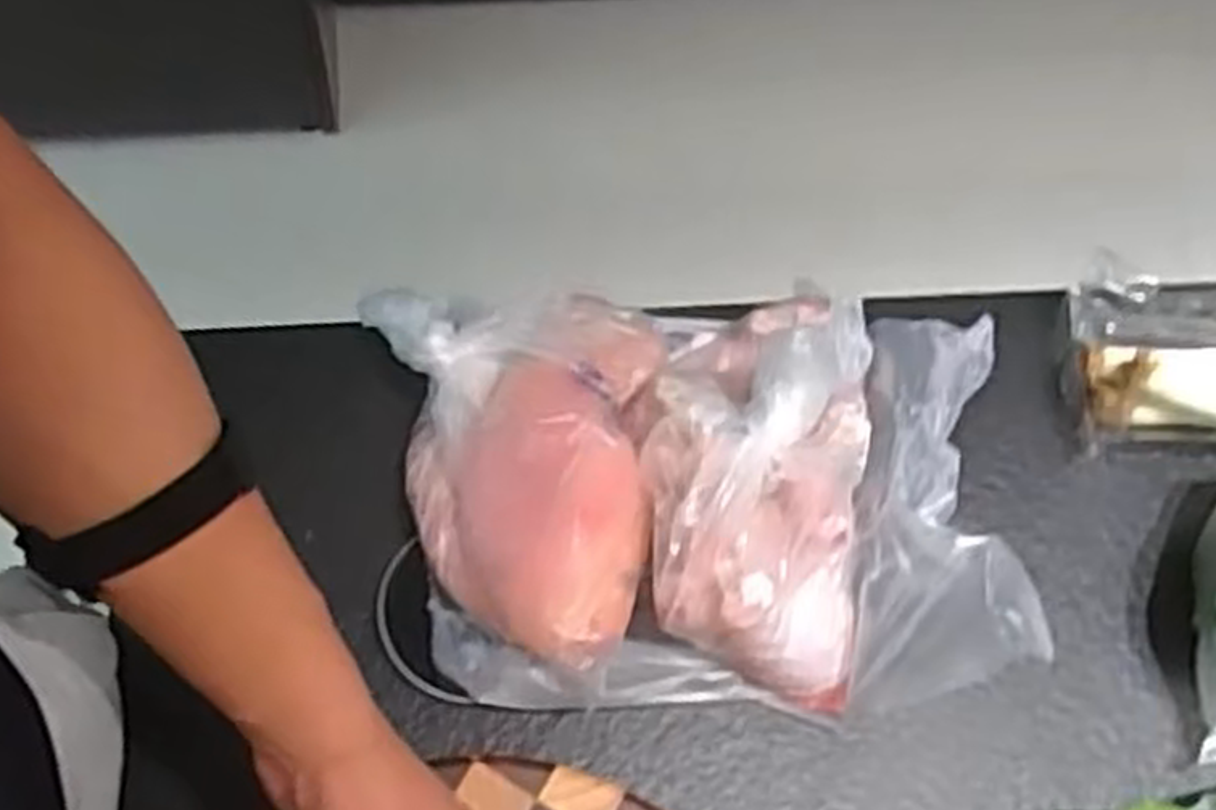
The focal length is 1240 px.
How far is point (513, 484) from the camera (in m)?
0.659
